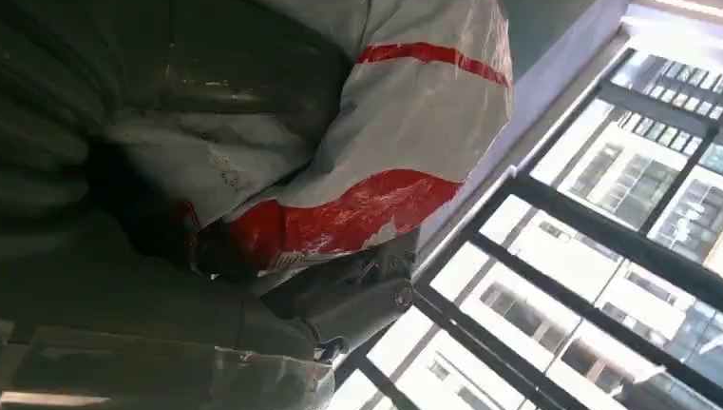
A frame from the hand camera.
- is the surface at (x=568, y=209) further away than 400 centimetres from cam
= No
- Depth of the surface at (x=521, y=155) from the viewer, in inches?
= 120.7
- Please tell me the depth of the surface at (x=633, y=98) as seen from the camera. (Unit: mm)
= 3282
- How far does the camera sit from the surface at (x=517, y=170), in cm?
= 319.5
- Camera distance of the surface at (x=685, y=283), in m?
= 2.545
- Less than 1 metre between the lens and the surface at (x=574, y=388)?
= No
